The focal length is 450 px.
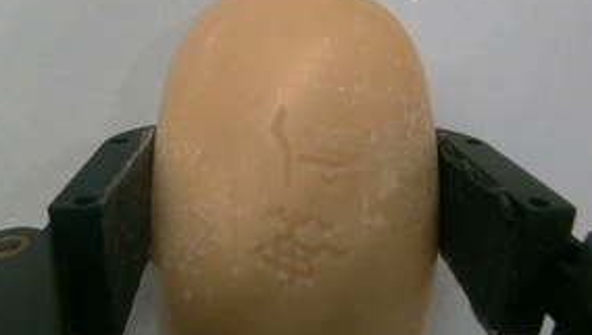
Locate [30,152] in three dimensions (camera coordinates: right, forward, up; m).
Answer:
(-0.064, 0.104, 0.004)

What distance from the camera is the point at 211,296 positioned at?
0.075m

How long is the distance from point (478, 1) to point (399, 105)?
0.058m

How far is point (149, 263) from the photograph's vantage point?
9.4 cm

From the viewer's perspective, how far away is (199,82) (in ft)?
0.261

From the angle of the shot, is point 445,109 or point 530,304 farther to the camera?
point 445,109

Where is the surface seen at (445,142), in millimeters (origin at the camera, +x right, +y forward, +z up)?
(31, 97, 5)

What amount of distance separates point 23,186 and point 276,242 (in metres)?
0.069

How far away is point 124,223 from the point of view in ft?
0.249

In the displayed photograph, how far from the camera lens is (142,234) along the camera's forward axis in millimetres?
85

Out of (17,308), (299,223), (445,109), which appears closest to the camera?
(17,308)

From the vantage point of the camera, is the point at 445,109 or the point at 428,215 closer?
the point at 428,215

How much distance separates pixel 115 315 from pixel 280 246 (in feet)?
0.099

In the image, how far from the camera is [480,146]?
0.093 meters

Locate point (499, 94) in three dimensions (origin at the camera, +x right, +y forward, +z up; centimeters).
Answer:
(5.1, 11.8, 1.8)

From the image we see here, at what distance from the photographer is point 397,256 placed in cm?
7.9

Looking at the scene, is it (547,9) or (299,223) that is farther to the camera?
(547,9)

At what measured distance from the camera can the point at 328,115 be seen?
76 mm

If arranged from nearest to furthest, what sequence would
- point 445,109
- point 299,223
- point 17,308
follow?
1. point 17,308
2. point 299,223
3. point 445,109

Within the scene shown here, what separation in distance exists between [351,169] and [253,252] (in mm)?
21

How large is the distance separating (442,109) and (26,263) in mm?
97

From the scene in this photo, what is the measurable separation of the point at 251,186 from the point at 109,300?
0.030 metres

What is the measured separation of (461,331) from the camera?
0.113 metres
